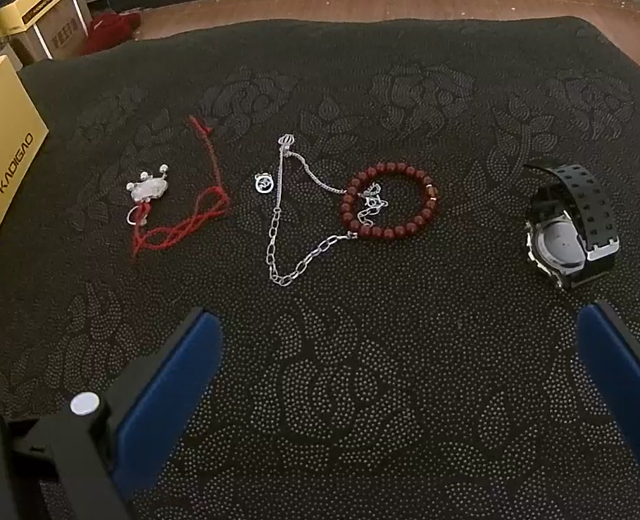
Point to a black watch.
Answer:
(568, 228)

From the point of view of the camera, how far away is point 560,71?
1.127 feet

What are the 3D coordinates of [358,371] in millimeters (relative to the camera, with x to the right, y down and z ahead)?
(20, 63, 239)

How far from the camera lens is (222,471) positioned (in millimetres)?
219

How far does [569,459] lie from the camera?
188 millimetres

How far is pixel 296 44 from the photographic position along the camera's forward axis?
0.41 meters

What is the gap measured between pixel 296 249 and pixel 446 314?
0.344 feet

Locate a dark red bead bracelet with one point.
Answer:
(392, 201)

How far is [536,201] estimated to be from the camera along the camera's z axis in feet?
0.79

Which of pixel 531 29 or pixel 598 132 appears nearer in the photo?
pixel 598 132

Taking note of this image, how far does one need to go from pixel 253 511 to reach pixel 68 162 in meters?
0.35

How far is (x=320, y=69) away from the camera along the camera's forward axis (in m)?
0.38

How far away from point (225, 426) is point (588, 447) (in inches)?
7.93

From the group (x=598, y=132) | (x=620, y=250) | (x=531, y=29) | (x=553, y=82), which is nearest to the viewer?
(x=620, y=250)

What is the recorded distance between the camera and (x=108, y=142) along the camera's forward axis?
0.38 meters

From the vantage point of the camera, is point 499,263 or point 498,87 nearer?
point 499,263

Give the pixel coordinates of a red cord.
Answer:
(213,201)

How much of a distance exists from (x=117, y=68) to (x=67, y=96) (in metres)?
0.07

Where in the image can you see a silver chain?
[303,265]

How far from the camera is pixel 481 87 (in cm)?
34.3

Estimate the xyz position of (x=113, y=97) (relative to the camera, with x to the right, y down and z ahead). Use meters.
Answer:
(-0.237, -0.166, 0.417)
